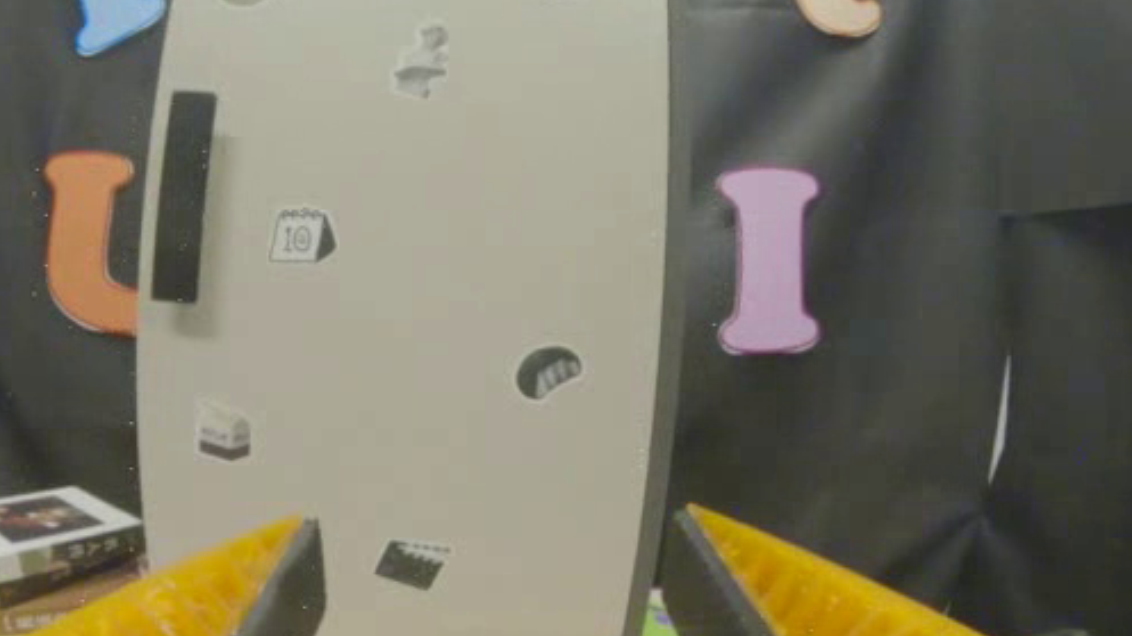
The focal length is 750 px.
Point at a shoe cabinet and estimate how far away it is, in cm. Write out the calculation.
Location: (415, 231)
Opposite edges: (144, 210), (677, 255)
Apparent size = √((677 − 144)² + (255 − 210)²) = 535 px
Actual size ≈ 36.8 cm
Distance = focal length × actual size ÷ apparent size = 750 × 36.8 ÷ 535 = 51.6 cm
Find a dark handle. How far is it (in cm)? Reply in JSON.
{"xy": [181, 194], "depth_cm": 48.0}
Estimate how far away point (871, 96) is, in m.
0.997
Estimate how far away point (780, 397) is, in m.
1.000
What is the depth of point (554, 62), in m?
0.500
